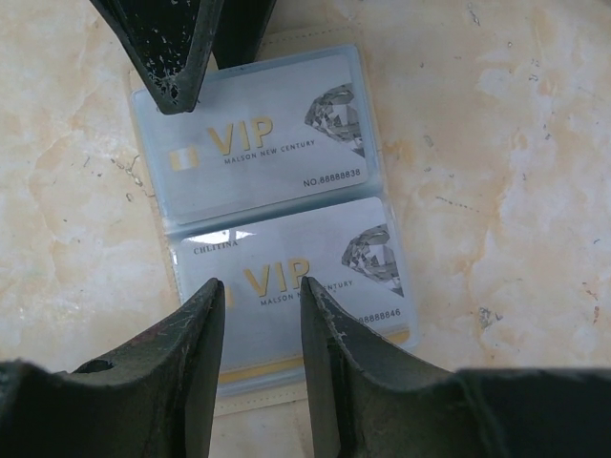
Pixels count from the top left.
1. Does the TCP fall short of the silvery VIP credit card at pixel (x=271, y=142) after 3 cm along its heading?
Yes.
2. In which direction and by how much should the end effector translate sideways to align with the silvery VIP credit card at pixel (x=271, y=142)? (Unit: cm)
Just about 0.3 cm to the right.
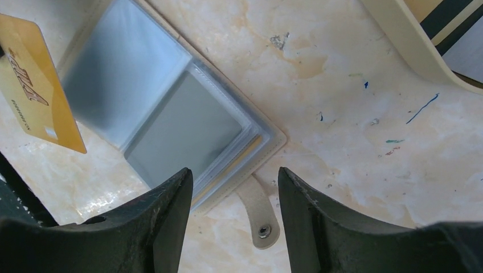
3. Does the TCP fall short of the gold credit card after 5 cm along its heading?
No.
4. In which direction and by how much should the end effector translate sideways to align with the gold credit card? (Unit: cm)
Just about 11.9 cm to the left.
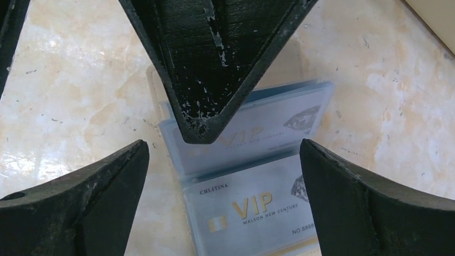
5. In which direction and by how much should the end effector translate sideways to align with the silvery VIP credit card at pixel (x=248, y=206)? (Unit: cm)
Just about 1.5 cm to the right.
